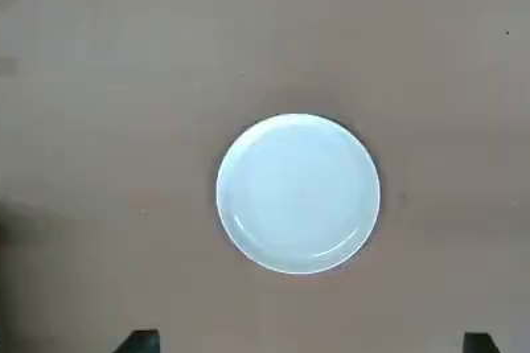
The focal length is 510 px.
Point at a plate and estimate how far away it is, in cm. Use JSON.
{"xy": [296, 180], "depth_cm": 58.5}
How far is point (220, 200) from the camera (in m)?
0.58
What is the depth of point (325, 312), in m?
0.62
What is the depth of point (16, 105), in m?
0.58
